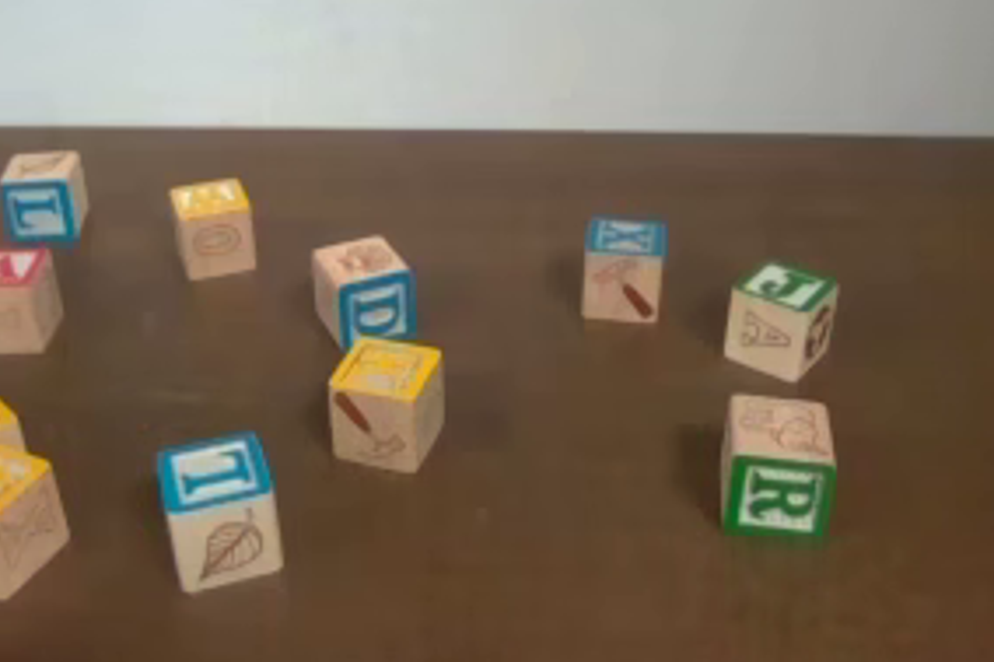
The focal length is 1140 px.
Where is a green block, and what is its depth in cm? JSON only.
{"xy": [778, 495], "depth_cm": 34.0}
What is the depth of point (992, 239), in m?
0.518
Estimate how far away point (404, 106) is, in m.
0.626
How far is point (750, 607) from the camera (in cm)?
32.3
